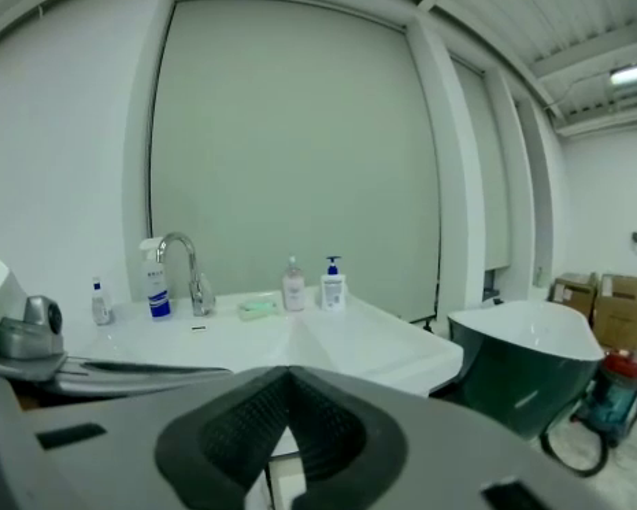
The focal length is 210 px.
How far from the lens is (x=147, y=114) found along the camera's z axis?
0.607 metres

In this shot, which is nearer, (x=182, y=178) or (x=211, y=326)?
(x=211, y=326)

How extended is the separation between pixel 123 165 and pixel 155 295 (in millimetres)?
470

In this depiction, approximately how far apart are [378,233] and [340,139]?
510 millimetres

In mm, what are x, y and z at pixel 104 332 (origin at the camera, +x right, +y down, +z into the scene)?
(-623, 228, 396)

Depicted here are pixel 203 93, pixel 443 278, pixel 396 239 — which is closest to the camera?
pixel 203 93

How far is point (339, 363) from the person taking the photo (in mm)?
352

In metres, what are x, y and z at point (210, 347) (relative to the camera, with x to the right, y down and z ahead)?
(-0.294, 0.257, 0.490)

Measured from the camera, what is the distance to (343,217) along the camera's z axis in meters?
0.981

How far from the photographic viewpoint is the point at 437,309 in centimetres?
128.6

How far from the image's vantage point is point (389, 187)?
1.069 m

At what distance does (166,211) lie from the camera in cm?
69.7

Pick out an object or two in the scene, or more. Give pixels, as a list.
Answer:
- dark green tub (521,354)

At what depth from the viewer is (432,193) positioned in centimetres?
119.3

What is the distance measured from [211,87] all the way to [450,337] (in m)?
1.573

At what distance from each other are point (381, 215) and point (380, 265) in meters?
0.257

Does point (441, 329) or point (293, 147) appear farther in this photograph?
point (441, 329)

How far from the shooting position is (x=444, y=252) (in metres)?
1.230
